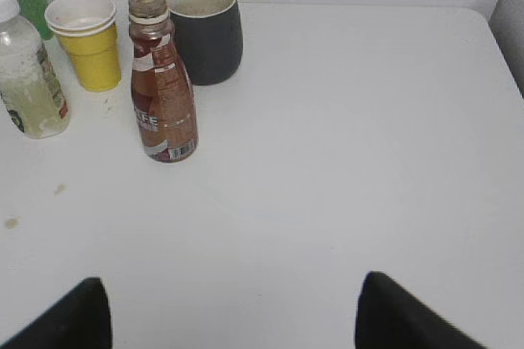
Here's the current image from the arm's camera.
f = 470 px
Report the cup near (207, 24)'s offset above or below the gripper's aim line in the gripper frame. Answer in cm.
4.9 centimeters up
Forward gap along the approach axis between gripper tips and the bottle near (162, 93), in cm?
30.7 centimeters
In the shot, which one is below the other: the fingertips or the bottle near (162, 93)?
the fingertips
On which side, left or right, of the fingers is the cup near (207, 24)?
left
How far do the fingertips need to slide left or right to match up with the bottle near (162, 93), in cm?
5.6 centimeters to the left
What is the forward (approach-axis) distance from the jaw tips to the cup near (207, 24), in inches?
16.2 inches
